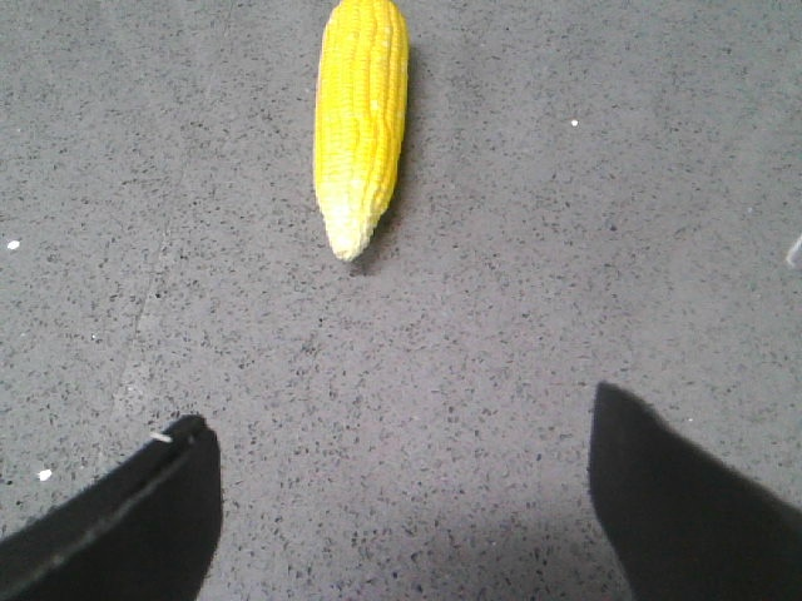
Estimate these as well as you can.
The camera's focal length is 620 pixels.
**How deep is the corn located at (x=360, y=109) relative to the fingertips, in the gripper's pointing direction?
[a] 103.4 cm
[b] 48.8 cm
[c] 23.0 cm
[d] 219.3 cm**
[c] 23.0 cm

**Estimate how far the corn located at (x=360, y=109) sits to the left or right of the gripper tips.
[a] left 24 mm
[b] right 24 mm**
[a] left 24 mm

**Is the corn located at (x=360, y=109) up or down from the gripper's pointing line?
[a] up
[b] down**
[a] up

